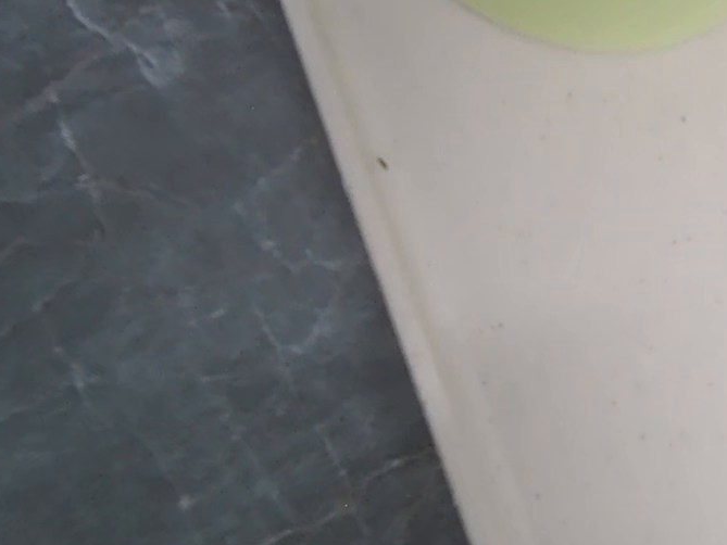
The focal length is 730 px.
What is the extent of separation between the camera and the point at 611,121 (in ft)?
0.37

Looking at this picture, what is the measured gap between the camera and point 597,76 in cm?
11.4

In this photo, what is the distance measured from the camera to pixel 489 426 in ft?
0.34

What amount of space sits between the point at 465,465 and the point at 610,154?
50mm

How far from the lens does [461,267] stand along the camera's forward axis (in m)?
0.11

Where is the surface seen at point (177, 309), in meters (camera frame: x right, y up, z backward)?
(-0.023, -0.005, -0.110)

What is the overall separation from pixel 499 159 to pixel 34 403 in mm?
69

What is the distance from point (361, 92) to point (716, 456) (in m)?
0.07

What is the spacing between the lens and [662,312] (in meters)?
0.10

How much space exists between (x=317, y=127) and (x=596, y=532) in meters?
0.07

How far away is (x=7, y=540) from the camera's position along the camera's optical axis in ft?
0.34

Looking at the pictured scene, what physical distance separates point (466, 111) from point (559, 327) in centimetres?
3.5

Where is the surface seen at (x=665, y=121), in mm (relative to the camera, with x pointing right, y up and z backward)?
(49, 23, -111)

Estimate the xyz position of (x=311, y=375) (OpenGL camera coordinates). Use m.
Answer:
(-0.006, -0.014, -0.107)

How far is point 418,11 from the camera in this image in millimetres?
119

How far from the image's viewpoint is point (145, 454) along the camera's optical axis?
0.11 metres

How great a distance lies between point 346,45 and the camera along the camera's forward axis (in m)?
0.12

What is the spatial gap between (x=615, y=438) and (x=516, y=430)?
0.01 meters
